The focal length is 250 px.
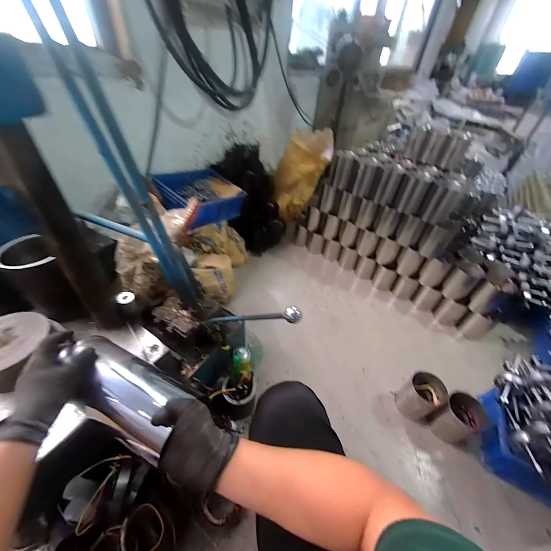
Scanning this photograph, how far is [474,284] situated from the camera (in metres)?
1.163

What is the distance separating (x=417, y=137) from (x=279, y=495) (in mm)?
1495

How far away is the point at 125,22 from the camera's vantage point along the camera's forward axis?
34.35 inches

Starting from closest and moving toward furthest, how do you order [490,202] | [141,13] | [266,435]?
[266,435] < [141,13] < [490,202]

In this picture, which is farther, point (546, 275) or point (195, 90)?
point (546, 275)

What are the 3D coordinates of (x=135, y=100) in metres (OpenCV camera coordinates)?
(-0.550, -0.689, 0.966)

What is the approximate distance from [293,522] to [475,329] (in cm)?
136.9

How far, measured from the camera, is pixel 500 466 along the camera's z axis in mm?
798

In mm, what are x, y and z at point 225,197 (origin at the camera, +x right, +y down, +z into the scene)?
(-252, -395, 1244)

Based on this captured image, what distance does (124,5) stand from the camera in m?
0.847

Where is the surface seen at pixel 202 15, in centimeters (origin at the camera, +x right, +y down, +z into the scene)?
(-30.3, -108.2, 102.5)

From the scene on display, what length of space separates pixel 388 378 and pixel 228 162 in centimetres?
131.3

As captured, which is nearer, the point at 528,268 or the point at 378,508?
the point at 378,508

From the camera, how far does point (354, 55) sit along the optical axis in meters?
1.435

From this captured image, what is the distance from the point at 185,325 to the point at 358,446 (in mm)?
728

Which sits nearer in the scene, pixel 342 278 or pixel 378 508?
pixel 378 508

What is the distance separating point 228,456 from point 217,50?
1539 mm

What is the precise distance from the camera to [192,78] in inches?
42.96

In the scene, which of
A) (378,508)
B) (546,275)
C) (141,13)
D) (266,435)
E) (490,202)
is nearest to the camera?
(378,508)

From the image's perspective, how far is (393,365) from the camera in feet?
3.663

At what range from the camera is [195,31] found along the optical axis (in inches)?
41.93

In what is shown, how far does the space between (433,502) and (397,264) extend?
97.2 centimetres

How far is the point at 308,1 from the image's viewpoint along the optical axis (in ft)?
5.848
